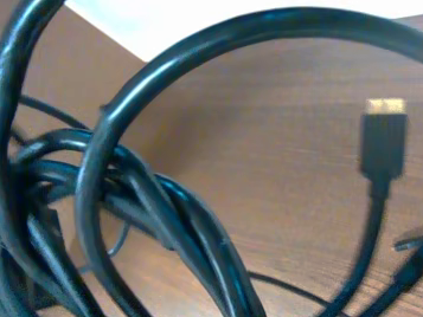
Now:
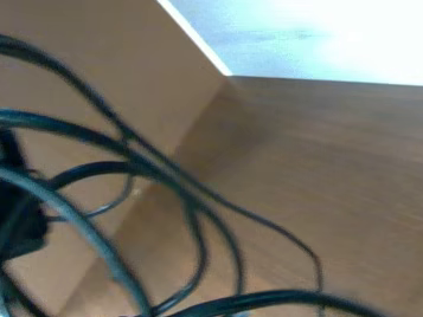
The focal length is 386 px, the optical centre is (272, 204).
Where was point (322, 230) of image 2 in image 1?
[268, 190]
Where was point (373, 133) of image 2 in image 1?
[298, 84]
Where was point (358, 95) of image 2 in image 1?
[277, 51]
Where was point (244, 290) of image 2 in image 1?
hidden
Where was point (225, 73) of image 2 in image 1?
[145, 59]
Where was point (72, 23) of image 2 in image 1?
out of view
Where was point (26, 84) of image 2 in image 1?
out of view
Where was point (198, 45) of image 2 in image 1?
[108, 34]
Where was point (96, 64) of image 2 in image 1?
hidden
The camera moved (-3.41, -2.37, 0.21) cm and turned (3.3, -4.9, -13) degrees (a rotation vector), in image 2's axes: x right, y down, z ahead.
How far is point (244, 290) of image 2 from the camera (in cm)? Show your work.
Match in image 1: hidden, so can't triangulate
Depth ≈ 66.0 cm
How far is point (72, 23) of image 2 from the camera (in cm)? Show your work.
Match in image 1: out of view, so can't triangulate
Depth ≈ 82.6 cm
